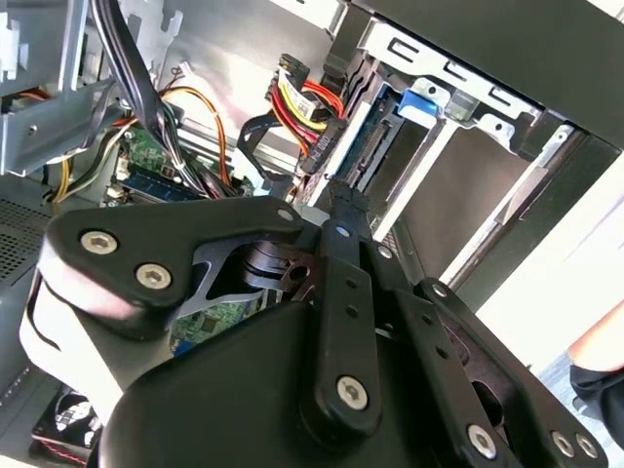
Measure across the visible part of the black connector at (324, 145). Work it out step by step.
Real size ≈ 2.5 cm
Opposite edges: (306, 173), (341, 119)
Apparent size = √((341 − 306)² + (173 − 119)²) = 64 px
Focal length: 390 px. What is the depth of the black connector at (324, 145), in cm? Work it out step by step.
Distance = focal length × real size / apparent size = 390 × 2.5 / 64 = 15.2 cm
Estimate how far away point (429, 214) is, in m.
0.296
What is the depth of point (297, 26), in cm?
29.5
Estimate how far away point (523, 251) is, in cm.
18.7
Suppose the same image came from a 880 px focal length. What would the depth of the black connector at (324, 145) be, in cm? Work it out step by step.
Distance = focal length × real size / apparent size = 880 × 2.5 / 64 = 34.4 cm
